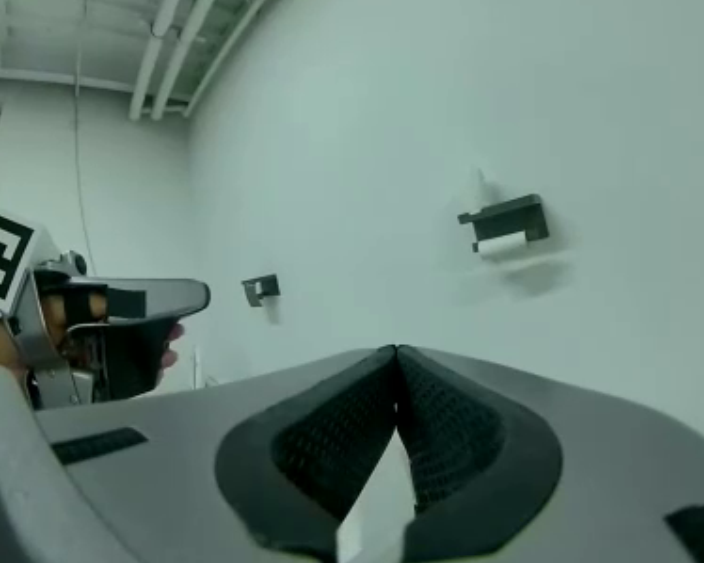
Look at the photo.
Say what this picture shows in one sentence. A gripper's closed jaws hold something thin and white in front of a pale wall with two dark holders, while a hand works a second gripper at the left.
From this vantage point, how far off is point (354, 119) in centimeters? About 85.1 cm.
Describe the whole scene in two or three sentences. The view looks over grey gripper fingers with dark textured pads, pinching a white piece of material, toward a plain pale wall. Two dark holders are mounted on the wall, and a hand with another gripper device is at the left. Pipes run along the ceiling at the upper left.
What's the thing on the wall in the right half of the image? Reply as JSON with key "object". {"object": "dark wall-mounted holder with a white roll"}
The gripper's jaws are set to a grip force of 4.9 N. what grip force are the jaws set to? 4.9 N
